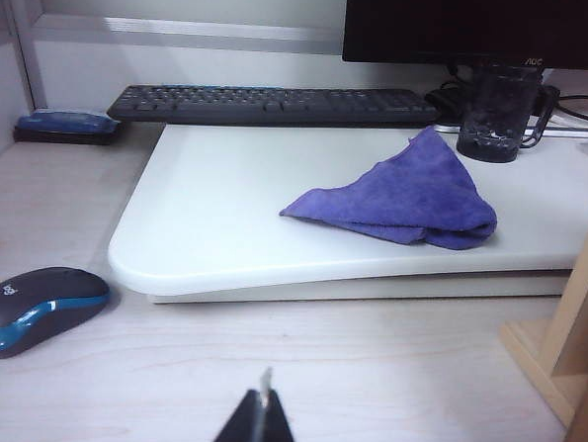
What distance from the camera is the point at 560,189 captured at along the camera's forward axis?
47.6 centimetres

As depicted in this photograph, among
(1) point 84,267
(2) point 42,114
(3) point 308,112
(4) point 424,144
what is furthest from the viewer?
(2) point 42,114

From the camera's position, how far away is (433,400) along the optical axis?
0.300 meters

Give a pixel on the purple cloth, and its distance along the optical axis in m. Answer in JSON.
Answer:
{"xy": [402, 199], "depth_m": 0.367}

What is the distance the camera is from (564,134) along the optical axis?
63.1cm

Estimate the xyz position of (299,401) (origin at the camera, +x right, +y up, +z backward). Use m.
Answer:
(0.004, -0.119, -0.295)

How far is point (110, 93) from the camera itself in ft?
2.414

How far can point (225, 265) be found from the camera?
32.9 centimetres

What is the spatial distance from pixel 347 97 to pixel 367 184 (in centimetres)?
31.5

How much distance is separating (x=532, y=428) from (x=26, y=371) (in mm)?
335

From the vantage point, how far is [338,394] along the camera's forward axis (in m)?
0.301

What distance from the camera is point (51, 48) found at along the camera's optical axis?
696 millimetres

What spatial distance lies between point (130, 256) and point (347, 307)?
0.177 m

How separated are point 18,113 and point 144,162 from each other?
8.67 inches

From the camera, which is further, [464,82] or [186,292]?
[464,82]

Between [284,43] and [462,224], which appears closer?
[462,224]

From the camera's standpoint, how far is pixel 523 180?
49.3cm

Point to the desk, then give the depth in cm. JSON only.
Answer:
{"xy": [378, 384], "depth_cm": 31.0}

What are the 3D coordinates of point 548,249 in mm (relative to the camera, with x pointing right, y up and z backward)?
(212, -24, -369)
